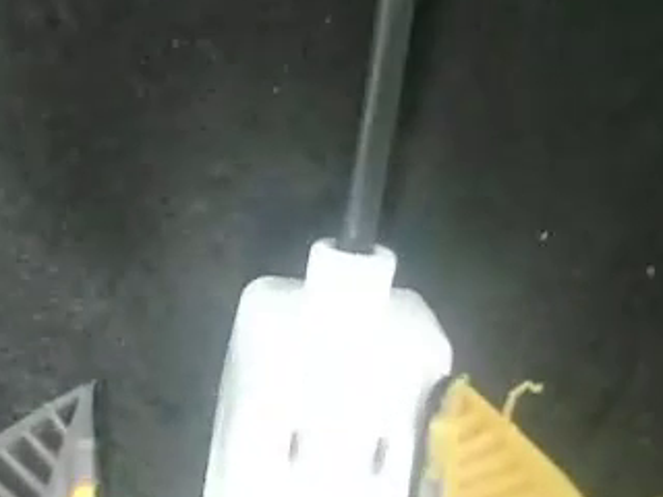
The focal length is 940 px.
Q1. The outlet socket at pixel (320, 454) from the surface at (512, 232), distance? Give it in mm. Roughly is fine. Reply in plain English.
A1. My estimate is 42 mm.

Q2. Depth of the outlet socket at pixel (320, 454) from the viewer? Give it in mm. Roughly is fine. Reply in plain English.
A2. Around 126 mm.

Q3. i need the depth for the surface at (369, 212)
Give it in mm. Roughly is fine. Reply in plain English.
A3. The depth is 131 mm.

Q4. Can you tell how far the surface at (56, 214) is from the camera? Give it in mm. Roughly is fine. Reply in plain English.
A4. About 129 mm from the camera.

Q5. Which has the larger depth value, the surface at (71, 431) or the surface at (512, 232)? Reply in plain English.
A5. The surface at (512, 232), by depth.

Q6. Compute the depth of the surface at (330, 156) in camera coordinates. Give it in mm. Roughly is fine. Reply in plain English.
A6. The depth is 131 mm.

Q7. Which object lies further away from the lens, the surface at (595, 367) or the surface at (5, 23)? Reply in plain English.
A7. Looks like the surface at (595, 367).

